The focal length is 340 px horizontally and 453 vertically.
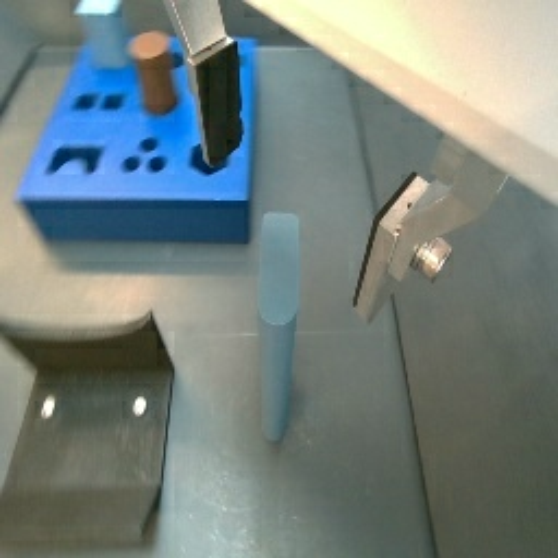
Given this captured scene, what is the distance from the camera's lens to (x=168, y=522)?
25.5cm

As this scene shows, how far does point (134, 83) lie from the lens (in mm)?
411

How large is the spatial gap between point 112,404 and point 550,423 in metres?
0.320

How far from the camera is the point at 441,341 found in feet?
0.932

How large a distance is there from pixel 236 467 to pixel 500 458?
0.623 ft

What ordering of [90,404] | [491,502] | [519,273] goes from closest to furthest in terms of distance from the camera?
[491,502] < [519,273] < [90,404]

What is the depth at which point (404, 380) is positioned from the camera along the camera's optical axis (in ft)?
1.000

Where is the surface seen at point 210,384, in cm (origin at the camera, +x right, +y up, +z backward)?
(-5.5, -7.0, -30.2)

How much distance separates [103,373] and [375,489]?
23.9 centimetres

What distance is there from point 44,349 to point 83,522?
105mm

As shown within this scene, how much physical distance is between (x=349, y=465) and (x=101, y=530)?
182mm

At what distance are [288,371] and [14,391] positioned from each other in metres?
0.259

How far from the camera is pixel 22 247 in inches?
14.37

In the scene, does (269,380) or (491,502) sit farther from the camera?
(491,502)

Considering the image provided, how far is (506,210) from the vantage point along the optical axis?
273mm

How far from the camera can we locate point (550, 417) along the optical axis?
21.5cm

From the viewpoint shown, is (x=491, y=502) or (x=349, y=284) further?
(x=349, y=284)

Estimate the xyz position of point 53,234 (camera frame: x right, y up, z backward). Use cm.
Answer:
(-23.6, 3.6, -36.3)

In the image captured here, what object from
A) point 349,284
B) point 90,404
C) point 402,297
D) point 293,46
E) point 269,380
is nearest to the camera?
point 269,380

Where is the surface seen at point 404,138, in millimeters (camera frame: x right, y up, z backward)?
(149, 119, -383)

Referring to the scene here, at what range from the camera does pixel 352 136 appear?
45.0cm

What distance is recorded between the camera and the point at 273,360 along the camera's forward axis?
0.596 feet

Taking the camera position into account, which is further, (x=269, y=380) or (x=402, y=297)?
(x=402, y=297)
